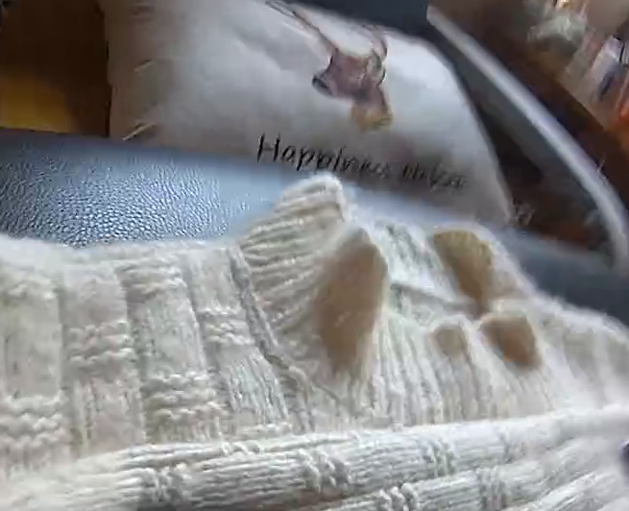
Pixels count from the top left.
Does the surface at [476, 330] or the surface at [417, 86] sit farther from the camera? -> surface at [417, 86]
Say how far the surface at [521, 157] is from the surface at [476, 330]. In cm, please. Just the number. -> 58.9
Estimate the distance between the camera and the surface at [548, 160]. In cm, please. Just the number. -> 72.5
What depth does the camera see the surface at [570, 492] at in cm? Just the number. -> 19.6
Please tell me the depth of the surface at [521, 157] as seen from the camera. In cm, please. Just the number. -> 76.3
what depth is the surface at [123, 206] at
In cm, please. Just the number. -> 21.9
